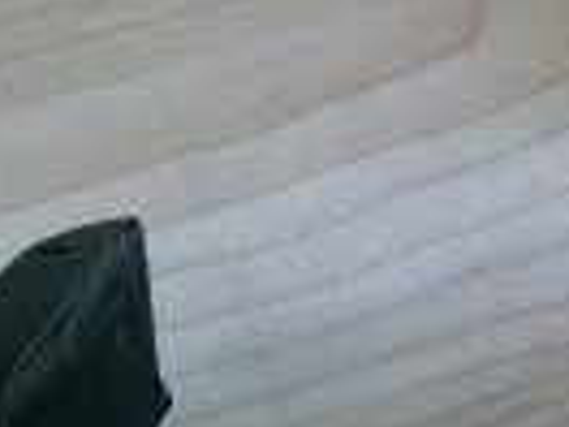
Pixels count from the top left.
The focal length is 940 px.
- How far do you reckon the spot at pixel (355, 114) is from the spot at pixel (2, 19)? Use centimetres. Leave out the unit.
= 6.5
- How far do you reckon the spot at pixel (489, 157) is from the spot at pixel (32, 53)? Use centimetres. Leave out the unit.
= 8.1
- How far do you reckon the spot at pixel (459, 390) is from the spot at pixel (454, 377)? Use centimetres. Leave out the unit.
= 0.2
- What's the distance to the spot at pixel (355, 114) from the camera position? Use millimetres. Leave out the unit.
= 165
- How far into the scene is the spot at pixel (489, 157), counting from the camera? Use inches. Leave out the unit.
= 6.3
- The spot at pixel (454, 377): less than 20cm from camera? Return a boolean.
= true
